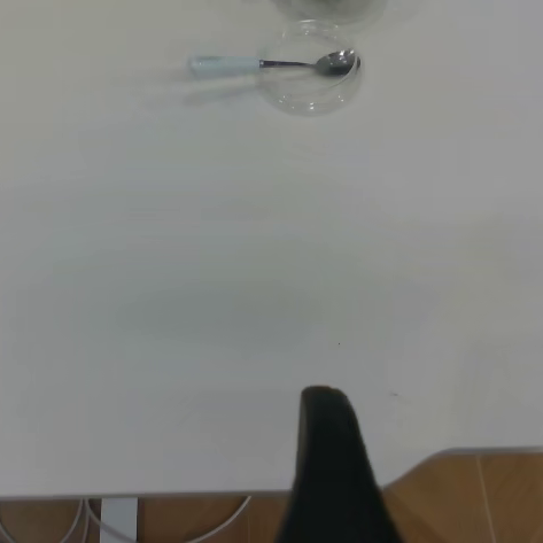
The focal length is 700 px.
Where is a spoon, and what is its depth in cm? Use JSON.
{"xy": [335, 63], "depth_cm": 58.0}
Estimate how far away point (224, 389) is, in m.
0.469
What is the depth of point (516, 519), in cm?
116.6
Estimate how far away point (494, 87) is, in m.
0.565
